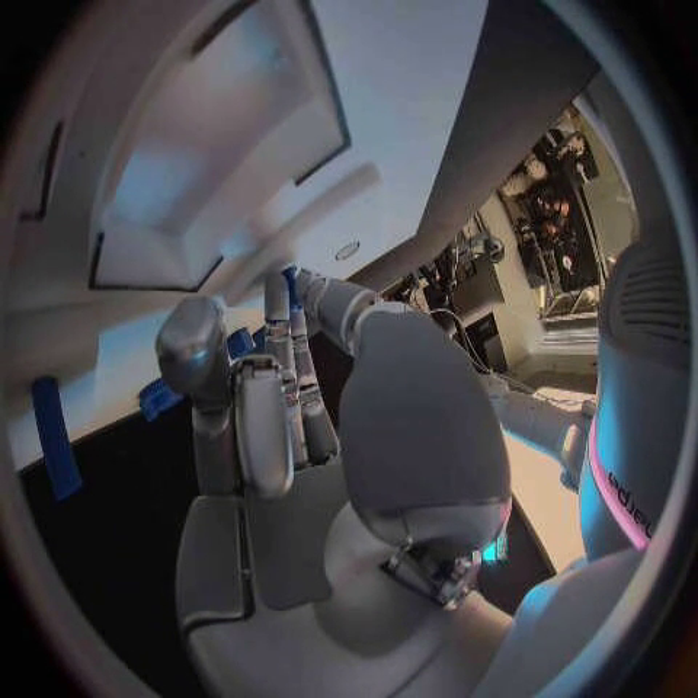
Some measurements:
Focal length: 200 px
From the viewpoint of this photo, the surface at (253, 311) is 16 cm away.
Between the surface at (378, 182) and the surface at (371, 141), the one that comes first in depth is the surface at (371, 141).
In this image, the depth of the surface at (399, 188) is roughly 11 cm.
